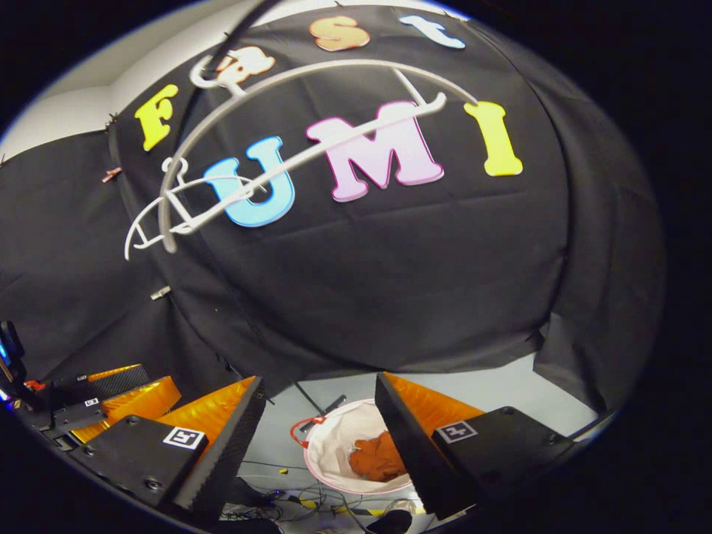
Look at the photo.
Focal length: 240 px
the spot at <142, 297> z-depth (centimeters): 72.2
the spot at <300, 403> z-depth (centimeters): 104.9
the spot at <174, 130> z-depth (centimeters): 56.2
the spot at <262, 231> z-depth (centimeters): 76.7
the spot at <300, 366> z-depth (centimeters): 111.3
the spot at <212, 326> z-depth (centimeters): 96.0
